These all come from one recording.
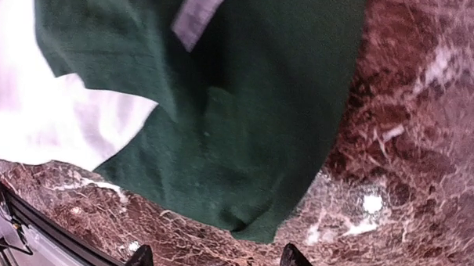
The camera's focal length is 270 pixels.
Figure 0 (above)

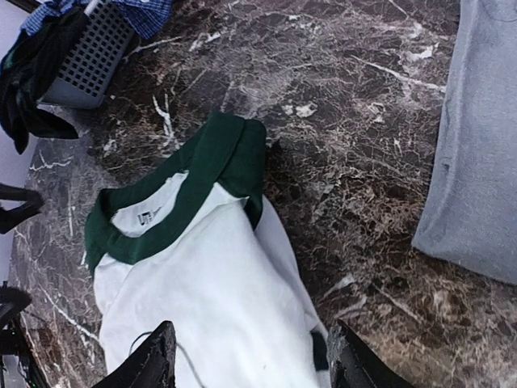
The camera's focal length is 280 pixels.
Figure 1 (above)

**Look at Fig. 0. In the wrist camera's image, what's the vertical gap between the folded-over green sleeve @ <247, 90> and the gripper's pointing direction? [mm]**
Up 47 millimetres

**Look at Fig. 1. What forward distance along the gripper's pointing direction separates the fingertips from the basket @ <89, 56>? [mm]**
Approximately 302 millimetres

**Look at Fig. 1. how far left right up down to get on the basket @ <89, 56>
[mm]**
Left 229 millimetres, up 128 millimetres

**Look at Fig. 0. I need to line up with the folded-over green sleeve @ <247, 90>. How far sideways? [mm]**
Right 14 millimetres

